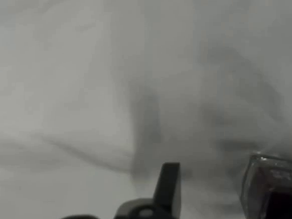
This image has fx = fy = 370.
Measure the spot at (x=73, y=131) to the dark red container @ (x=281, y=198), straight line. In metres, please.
0.100 m.
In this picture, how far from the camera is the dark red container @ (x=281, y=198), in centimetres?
13.5 cm.
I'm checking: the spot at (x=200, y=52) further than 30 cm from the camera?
Nope.
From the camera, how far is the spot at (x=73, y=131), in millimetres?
181 mm.
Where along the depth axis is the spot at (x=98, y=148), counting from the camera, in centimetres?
18.2 cm.
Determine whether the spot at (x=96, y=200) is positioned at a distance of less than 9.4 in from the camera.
Yep.
